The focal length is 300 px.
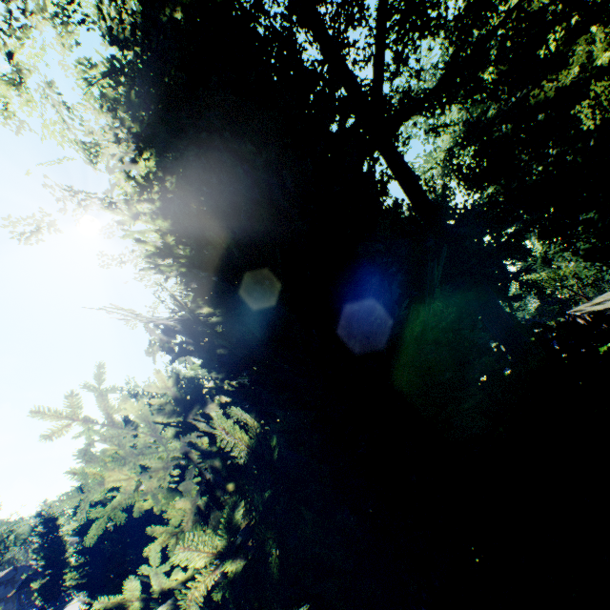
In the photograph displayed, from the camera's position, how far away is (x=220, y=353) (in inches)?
263

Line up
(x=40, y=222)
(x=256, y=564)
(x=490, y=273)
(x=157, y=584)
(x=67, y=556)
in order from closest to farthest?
1. (x=256, y=564)
2. (x=157, y=584)
3. (x=490, y=273)
4. (x=40, y=222)
5. (x=67, y=556)

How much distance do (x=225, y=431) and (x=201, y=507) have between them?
391cm

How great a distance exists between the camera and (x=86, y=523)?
20.5 metres

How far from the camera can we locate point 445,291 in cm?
262

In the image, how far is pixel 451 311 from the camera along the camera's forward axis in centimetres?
306

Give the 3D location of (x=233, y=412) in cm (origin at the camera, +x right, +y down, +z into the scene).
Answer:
(-67, 99, 282)

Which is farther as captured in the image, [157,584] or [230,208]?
[230,208]

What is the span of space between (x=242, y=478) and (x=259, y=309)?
2704 mm

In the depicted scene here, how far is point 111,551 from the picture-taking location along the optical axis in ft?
59.1

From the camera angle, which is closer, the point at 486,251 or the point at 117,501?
the point at 486,251

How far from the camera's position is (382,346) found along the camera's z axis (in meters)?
4.45

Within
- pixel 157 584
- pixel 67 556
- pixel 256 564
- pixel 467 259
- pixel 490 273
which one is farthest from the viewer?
pixel 67 556

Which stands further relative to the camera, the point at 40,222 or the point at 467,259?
the point at 40,222

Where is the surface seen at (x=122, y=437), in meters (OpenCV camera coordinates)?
(-2.95, 2.15, 4.93)

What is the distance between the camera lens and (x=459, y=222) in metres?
26.6

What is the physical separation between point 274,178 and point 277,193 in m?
0.29

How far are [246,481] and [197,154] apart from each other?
7.36 metres

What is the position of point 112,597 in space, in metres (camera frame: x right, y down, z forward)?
(-2.35, 3.57, 3.73)

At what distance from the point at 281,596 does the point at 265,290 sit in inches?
178

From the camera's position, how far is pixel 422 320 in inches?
136

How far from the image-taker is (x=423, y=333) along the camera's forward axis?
327 centimetres

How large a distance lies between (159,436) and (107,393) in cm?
119
